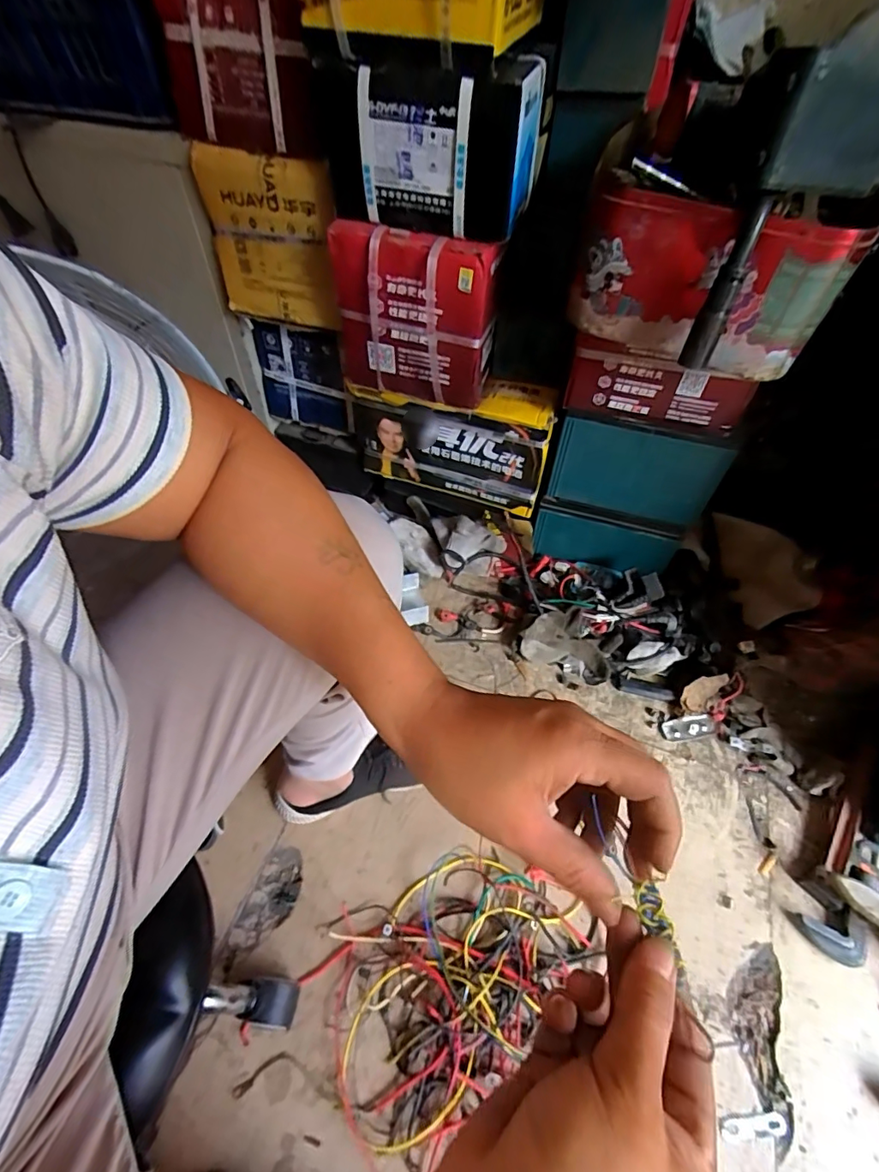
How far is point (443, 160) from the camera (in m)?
0.489
